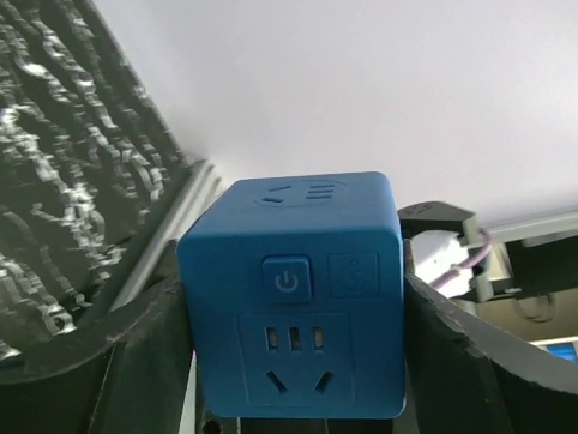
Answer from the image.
Prompt: Give your best guess for how wide the plug at <295, 289> is. A rough figure will do. Spell it out.
Response: six centimetres

